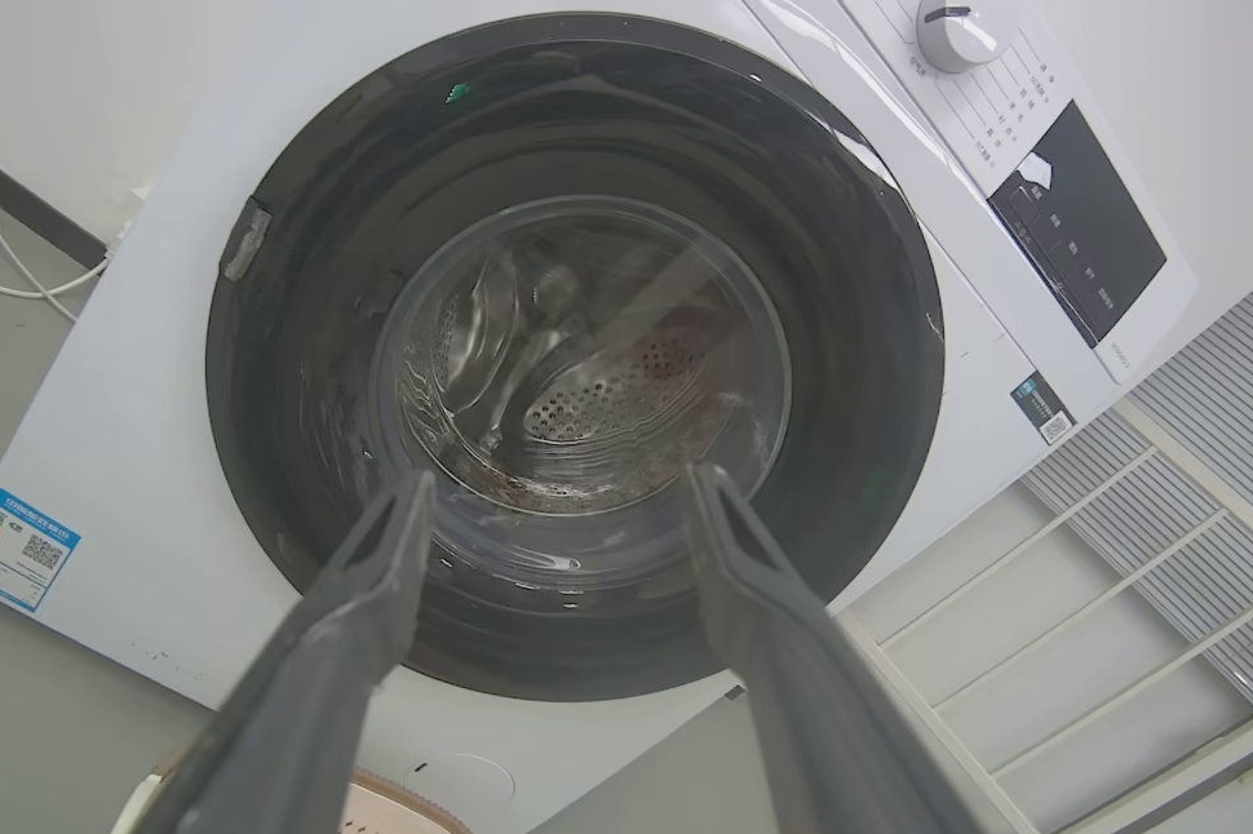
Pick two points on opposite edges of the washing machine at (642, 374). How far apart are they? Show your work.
Real size ≈ 61.5 cm
Edges: (188, 128), (940, 535)
Apparent size = √((940 - 188)² + (535 - 128)²) = 855 px
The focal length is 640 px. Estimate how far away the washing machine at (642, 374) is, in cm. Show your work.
Distance from the camera = focal length · real size / apparent size = 640 · 61.5 / 855 = 46.0 cm
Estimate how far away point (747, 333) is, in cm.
45.4
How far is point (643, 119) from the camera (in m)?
0.357
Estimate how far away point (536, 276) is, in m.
0.464
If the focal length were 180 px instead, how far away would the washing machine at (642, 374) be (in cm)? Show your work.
Distance from the camera = focal length · real size / apparent size = 180 · 61.5 / 855 = 12.9 cm
